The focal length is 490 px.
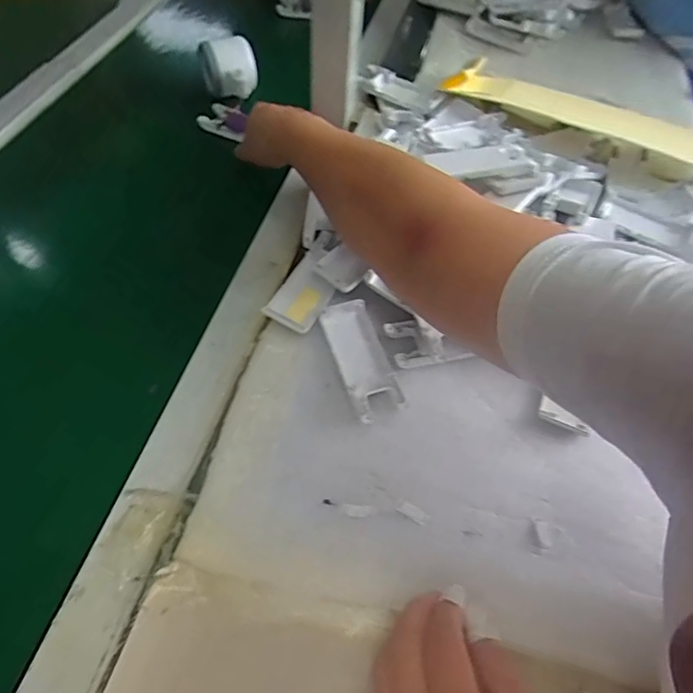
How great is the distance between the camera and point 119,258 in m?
0.89

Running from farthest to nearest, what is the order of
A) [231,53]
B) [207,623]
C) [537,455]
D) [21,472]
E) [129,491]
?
[231,53], [21,472], [537,455], [129,491], [207,623]

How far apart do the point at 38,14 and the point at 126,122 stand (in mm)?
181

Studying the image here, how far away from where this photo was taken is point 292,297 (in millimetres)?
395

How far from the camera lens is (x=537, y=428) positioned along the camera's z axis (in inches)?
14.52

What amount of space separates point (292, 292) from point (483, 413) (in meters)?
0.18

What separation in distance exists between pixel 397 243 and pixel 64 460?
0.41m

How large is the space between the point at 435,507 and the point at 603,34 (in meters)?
0.74

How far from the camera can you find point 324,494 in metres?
0.33

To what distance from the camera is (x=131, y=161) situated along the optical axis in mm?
803

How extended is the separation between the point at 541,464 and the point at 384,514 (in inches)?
4.81

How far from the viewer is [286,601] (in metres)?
0.29

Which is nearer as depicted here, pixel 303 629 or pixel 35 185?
pixel 303 629

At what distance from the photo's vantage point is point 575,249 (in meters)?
0.25

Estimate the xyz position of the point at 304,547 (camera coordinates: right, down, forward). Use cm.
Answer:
(-2.6, 12.7, 30.8)

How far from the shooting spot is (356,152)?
14.40 inches

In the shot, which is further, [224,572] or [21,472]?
[21,472]

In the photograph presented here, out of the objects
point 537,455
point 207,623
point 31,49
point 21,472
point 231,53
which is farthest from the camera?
point 31,49

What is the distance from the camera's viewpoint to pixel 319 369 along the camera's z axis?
377 mm

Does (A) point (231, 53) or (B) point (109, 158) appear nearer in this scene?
(A) point (231, 53)

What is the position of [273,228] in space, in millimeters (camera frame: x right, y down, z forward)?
(-70, -114, 470)

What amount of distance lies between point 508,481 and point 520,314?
15.4 cm

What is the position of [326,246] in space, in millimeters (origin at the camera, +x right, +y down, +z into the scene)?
(-18, -87, 429)
